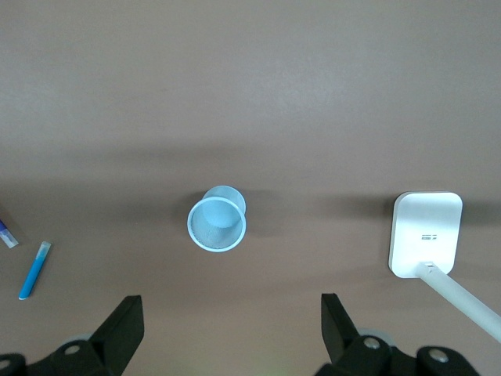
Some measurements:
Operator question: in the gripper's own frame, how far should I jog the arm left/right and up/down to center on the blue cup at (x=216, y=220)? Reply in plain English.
Shift 5.1cm to the left and 4.2cm down.
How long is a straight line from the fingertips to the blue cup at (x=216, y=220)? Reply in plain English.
It measures 39.1cm.
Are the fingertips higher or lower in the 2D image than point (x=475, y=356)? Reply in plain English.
The fingertips are higher in the 2D image.
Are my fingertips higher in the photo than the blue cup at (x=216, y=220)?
No.
